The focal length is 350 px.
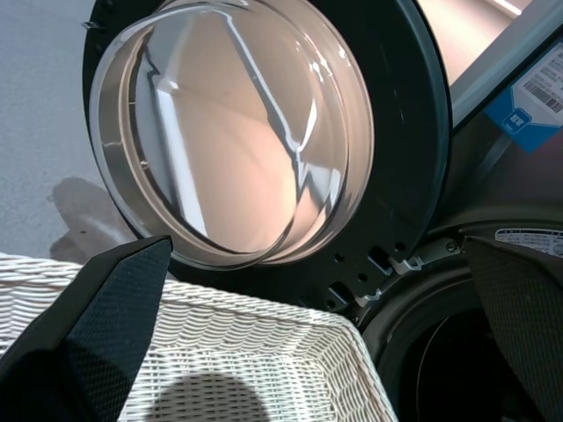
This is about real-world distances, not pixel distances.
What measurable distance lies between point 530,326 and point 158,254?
103 millimetres

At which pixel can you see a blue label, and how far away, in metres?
[529,111], 0.276 metres

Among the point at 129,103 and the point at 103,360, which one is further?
the point at 129,103

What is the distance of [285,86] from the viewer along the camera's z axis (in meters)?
0.28

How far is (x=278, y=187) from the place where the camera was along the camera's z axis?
0.34m

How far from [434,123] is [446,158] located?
3.4 centimetres

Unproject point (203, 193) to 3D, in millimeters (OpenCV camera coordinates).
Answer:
(-87, -24, 395)

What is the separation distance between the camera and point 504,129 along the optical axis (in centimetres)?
29.0

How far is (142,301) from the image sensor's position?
9.0 cm

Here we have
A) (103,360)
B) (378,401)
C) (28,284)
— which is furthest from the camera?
(378,401)

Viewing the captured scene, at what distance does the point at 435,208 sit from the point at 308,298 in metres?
0.17

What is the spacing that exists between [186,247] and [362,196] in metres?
0.20

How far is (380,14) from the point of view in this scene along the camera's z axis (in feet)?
0.82

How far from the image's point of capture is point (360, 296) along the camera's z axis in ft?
1.18

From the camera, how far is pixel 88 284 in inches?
2.97

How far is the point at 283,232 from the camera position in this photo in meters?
0.34

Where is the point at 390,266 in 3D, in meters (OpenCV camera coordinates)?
(0.109, 0.052, 0.338)

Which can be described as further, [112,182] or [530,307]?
[112,182]
